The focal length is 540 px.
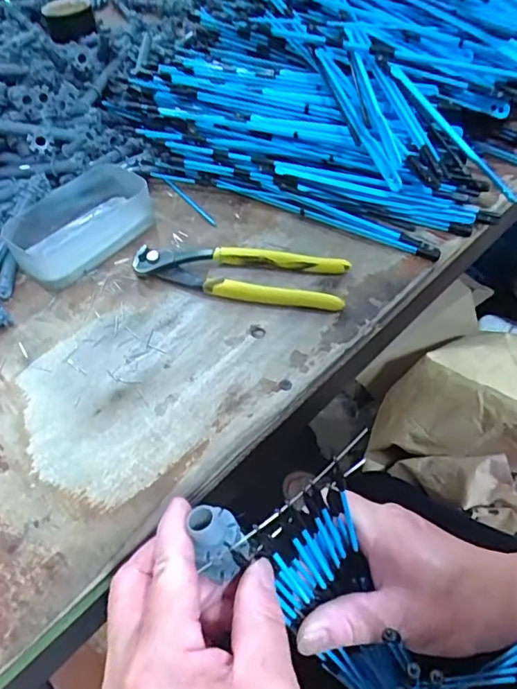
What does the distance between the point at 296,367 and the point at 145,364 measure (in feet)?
0.350

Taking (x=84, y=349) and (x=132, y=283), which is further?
(x=132, y=283)

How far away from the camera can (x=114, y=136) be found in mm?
519

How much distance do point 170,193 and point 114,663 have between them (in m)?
0.403

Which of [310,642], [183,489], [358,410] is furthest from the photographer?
[358,410]

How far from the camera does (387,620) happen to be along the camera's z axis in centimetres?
25.6

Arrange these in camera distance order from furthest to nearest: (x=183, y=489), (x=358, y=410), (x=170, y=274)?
(x=358, y=410) → (x=170, y=274) → (x=183, y=489)

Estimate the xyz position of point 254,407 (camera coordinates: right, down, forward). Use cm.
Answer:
(-0.2, 4.1, 34.5)

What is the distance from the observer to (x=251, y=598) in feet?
0.711

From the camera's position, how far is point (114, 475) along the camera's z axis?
323 millimetres

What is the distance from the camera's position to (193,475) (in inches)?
12.57

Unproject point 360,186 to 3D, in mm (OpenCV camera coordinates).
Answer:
(84, -131, 441)

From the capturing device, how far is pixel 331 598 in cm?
26.6

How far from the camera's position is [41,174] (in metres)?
0.473

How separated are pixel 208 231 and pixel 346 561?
29.7cm

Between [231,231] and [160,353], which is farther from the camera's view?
[231,231]

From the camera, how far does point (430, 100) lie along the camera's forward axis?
44.1 cm

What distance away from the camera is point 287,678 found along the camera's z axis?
0.192 metres

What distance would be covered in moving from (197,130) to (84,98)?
0.153 meters

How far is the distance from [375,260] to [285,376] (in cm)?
13.6

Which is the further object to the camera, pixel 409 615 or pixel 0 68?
pixel 0 68

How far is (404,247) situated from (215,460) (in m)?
0.229

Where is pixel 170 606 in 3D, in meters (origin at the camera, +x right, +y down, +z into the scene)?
(-0.032, 0.096, 0.196)
